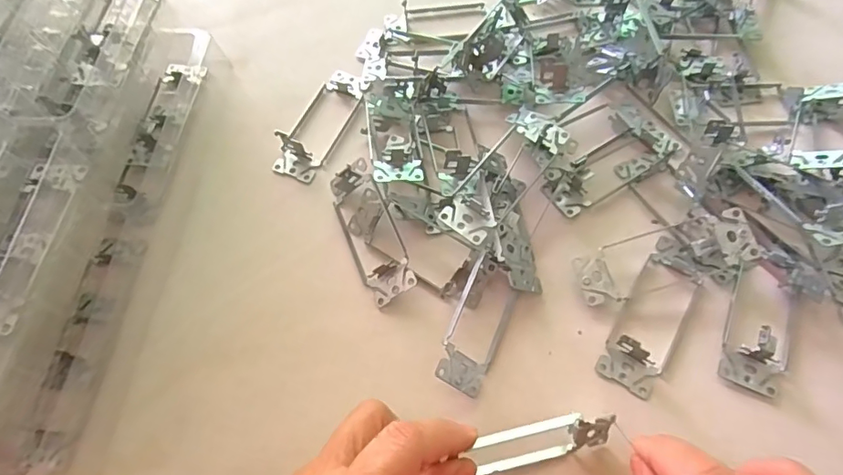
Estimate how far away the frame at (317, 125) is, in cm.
39.8
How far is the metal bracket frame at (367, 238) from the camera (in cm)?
34.1
